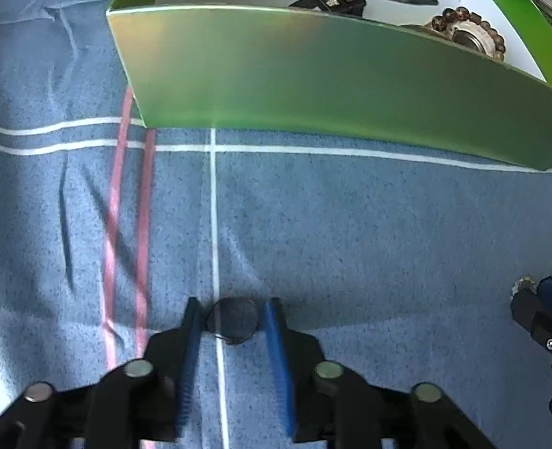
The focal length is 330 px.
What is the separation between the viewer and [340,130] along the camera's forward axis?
15.7 centimetres

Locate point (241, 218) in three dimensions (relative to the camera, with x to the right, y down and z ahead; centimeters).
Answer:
(-1.5, -0.3, 14.1)

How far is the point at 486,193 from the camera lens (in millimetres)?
167

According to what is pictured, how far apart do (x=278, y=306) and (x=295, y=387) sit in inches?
1.83

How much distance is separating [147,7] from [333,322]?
5.35 inches

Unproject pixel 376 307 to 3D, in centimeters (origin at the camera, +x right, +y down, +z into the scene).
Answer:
(4.5, 3.6, 13.6)

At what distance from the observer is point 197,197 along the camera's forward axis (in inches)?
5.57

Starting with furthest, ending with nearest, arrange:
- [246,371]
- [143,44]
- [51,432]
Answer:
[246,371] → [143,44] → [51,432]

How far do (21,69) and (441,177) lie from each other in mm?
269

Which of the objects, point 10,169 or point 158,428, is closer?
point 158,428

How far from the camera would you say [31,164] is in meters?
0.134

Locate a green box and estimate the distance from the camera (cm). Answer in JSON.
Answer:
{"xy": [339, 70], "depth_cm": 11.6}

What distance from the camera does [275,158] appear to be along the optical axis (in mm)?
153

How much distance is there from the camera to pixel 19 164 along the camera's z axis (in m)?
0.133

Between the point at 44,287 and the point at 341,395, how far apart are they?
12.6cm

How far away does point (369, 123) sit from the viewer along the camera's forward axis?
15.0 cm

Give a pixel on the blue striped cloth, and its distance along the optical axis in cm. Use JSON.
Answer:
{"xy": [16, 232], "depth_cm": 12.1}

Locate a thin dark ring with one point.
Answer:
[234, 326]

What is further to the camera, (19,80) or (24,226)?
(19,80)

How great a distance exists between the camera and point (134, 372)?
0.070 m
